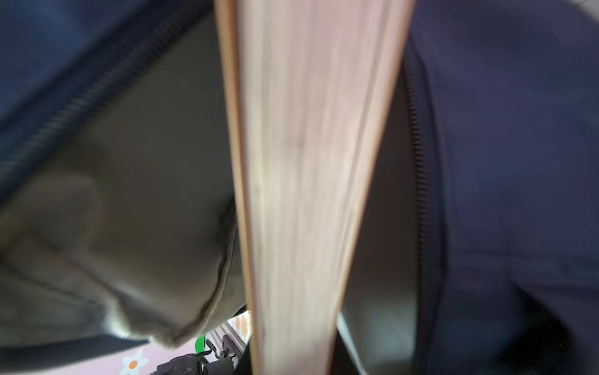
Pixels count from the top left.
* **more remote of the surface at 218,352 and the surface at 237,286:** surface at 237,286
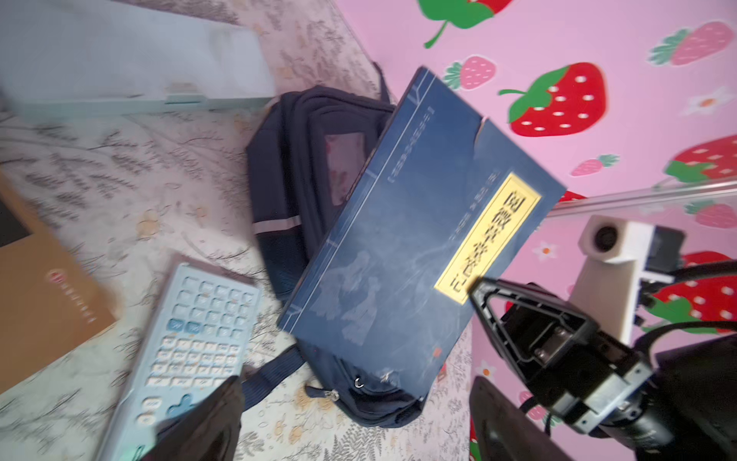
* **more remote of the surface at 319,82 and the surface at 565,70:** surface at 565,70
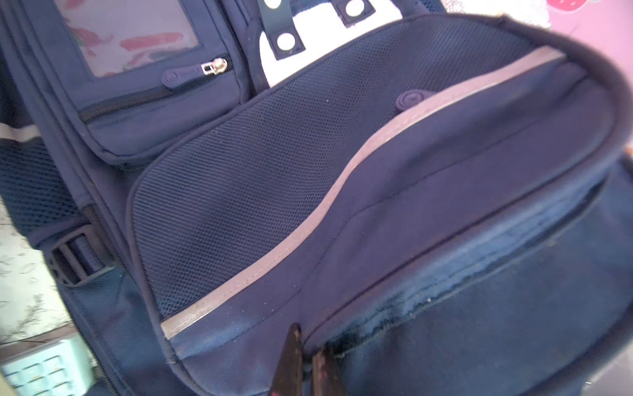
* **more remote of the surface at 214,97 and the surface at 510,161:** surface at 214,97
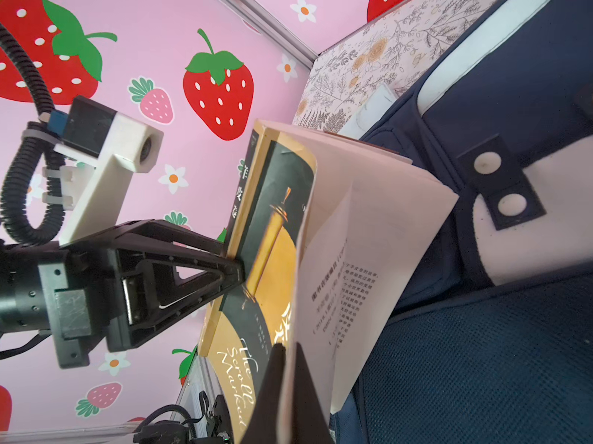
* **more remote of the surface at 166,283 and the surface at 195,398:** surface at 195,398
